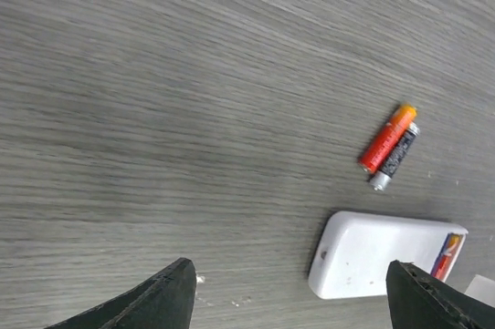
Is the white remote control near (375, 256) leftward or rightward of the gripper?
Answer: Right, that's it.
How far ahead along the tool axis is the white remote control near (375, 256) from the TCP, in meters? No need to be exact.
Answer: It's 0.06 meters.
